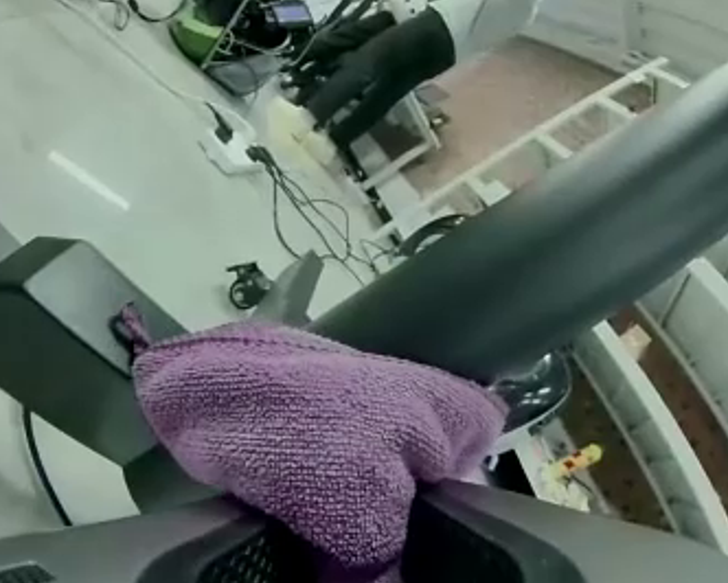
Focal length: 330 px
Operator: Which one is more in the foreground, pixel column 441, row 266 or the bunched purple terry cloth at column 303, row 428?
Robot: It looks like the bunched purple terry cloth at column 303, row 428 is nearer.
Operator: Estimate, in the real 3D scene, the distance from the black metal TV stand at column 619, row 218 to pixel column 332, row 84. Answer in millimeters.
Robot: Somewhere around 1637 millimetres.
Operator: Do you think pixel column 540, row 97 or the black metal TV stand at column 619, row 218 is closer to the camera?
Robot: The black metal TV stand at column 619, row 218 is closest.
